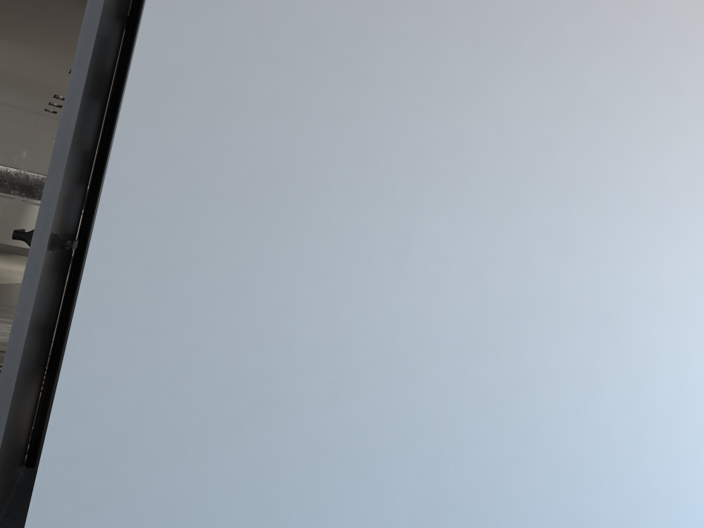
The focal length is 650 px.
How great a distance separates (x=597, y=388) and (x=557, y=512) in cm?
36

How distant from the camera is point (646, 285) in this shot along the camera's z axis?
6.08 feet

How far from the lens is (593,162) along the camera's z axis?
177 centimetres

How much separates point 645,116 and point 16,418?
2114 mm

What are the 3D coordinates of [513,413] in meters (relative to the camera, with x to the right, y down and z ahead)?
(0.44, 0.40, 1.74)

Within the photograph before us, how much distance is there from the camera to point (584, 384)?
71.1 inches

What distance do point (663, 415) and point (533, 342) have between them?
54cm

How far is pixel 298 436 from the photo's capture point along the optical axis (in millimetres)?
1550

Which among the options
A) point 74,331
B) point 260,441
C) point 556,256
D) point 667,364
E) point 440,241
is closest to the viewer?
point 74,331

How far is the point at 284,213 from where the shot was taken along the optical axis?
4.93ft

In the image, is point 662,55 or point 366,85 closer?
point 366,85

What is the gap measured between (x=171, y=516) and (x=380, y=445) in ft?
1.62

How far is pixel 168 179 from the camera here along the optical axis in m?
1.42

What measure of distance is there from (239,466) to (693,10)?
178 cm

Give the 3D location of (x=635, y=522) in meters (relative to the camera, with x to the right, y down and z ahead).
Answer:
(0.85, 0.78, 1.90)

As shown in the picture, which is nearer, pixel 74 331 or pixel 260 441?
pixel 74 331

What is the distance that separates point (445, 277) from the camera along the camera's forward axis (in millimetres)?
1643

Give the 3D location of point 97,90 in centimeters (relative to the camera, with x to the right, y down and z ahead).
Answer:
(-85, -58, 228)

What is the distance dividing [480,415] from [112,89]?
2.06m

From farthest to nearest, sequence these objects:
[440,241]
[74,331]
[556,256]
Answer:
[556,256], [440,241], [74,331]

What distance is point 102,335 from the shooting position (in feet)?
4.60

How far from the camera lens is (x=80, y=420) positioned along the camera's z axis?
1.40 m

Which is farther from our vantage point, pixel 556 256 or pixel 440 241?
pixel 556 256
